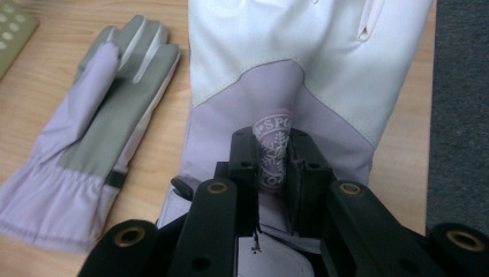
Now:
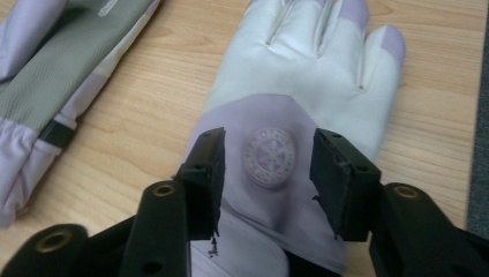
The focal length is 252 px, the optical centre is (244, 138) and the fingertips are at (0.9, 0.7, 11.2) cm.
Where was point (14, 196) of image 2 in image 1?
[96, 228]
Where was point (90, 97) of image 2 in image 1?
[135, 147]
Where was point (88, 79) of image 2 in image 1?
[133, 133]
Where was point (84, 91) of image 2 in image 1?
[131, 143]
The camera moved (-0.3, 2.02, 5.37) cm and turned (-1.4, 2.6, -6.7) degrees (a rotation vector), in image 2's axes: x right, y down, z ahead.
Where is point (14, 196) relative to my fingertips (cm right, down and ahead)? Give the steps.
Match in image 1: (96, 228)
Lens distortion: small
With the camera's turn undone = (96, 228) rotated by (1.4, -2.6, 6.7) degrees = (72, 205)
Disparity in x = 72 − 14 = 58 px
Pixels from centre = 72 − 244 = -172 px
Depth = (focal length × move right − pixels from centre × move ahead) ÷ disparity = (252 × (-0.3) − (-172) × 5.37) ÷ 58 = (-75.6 − (-923.64)) ÷ 58 = 848.04 ÷ 58 = 14.6 cm
Right of the camera ≈ -13.5 cm
Down from the camera ≈ 3.4 cm
From the fingertips = (right, down, depth) − fingertips = (-13.5, 3.4, 14.6) − (0.9, 0.7, 11.2) = (-14.4, 2.7, 3.4) cm
Would closing now pinch that exact spot? no
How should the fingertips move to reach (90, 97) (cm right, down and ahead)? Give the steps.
Match in image 1: (135, 147)
Lens distortion: small
With the camera's turn undone = (135, 147) rotated by (1.4, -2.6, 6.7) degrees = (121, 127)
Disparity in x = 121 − 90 = 31 px
Pixels from centre = 121 − 244 = -123 px
Depth = (focal length × move right − pixels from centre × move ahead) ÷ disparity = (252 × (-0.3) − (-123) × 5.37) ÷ 31 = (-75.6 − (-660.51)) ÷ 31 = 584.91 ÷ 31 = 18.9 cm
Right of the camera = (x − centre x) × depth ÷ focal length = (90 − 244) × 18.9 ÷ 252 = -11.5 cm
Down from the camera = (y − centre y) × depth ÷ focal length = (97 − 138) × 18.9 ÷ 252 = -3.1 cm
From the fingertips = (right, down, depth) − fingertips = (-11.5, -3.1, 18.9) − (0.9, 0.7, 11.2) = (-12.4, -3.8, 7.7) cm
Would closing now pinch that exact spot? no
